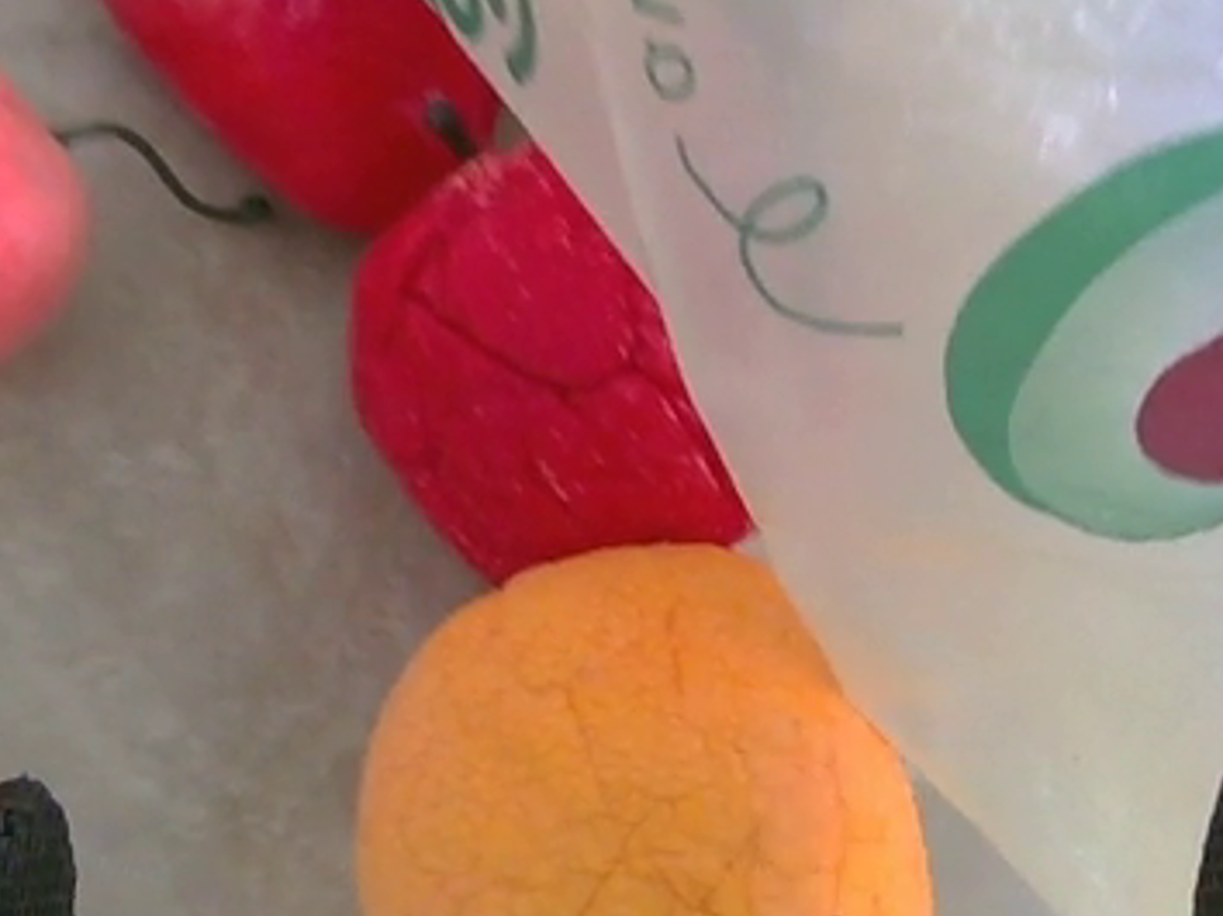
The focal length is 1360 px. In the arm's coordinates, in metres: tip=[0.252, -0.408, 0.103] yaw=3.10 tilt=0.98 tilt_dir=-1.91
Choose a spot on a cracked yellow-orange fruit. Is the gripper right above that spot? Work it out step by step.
Cracked yellow-orange fruit: at (647, 862)
Where the gripper would land: (458, 897)
Error right in the picture ≈ 0.016 m
Error up in the picture ≈ 0.003 m
Picture right, in the arm's axes = (cos(yaw), sin(yaw)) = (cos(3.10), sin(3.10)) = (-0.999, 0.042)
Picture up, in the arm's axes = (-sin(yaw), cos(yaw)) = (-0.042, -0.999)
Move = error right × picture right + error up × picture up = 0.016 × (-0.999, 0.042) + 0.003 × (-0.042, -0.999) = (-0.016, -0.002) m
New position = tip + move = (0.252, -0.408) + (-0.016, -0.002) = (0.236, -0.410) m
Distance to move = √((-0.016)² + (-0.002)²) = 0.016 m
Lined up (within 0.02 m)? 0.016 < 0.02, so yes
